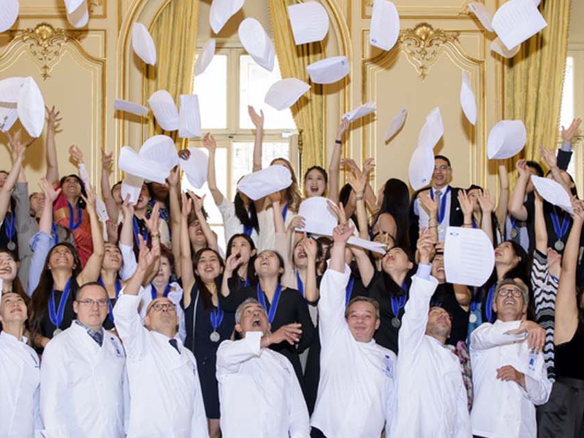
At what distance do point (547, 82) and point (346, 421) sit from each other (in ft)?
14.1

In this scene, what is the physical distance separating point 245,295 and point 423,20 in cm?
357

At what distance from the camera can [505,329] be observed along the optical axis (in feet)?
16.6

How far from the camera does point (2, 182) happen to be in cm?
674

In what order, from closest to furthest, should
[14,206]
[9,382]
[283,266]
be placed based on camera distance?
[9,382] < [283,266] < [14,206]

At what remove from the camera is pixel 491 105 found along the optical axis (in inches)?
327

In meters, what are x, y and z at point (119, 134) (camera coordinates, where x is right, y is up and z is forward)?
(-1.27, 0.62, 8.26)

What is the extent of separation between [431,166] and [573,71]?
9.57ft

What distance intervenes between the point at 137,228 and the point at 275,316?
135 centimetres

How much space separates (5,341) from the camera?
4.88 meters

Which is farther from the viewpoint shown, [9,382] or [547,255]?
[547,255]

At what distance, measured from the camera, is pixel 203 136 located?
806 centimetres

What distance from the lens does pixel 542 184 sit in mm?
5555

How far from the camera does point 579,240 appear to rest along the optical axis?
219 inches

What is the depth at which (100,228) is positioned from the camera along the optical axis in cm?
579

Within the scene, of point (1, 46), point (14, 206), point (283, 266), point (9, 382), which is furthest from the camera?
point (1, 46)

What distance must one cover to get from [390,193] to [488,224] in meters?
1.02

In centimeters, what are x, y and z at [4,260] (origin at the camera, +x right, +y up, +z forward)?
(-130, -19, 509)

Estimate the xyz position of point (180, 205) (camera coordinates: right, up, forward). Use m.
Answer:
(-0.62, 0.07, 6.20)

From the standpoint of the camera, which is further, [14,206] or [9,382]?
[14,206]

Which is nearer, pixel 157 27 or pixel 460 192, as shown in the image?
pixel 460 192

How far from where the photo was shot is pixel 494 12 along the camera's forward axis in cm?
827

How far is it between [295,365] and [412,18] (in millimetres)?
3796
